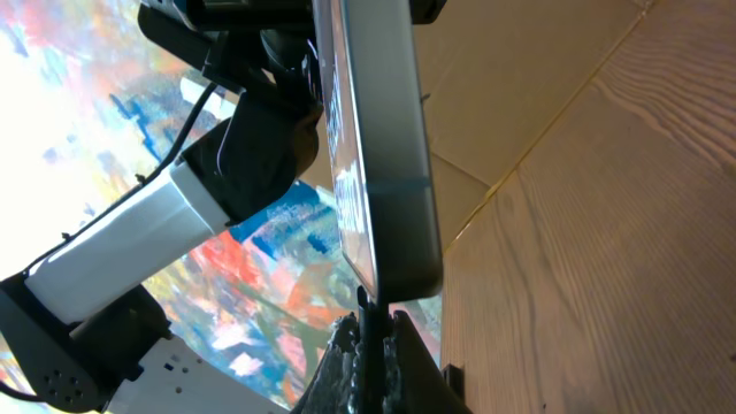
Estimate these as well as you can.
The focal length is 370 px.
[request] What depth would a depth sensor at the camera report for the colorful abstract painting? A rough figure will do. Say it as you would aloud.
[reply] ninety-four centimetres
